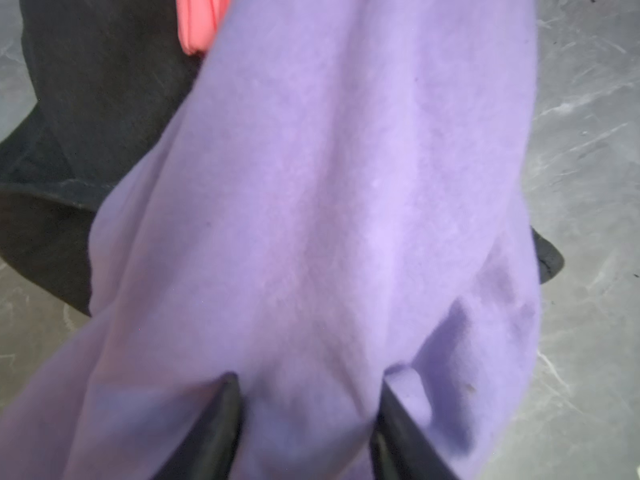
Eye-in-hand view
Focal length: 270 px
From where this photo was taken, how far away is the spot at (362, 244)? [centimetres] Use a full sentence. The range from the camera to the spot at (362, 244) is 7 centimetres.
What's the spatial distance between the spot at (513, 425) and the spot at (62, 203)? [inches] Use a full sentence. Going straight from the spot at (513, 425) to the spot at (62, 203) covers 9 inches.
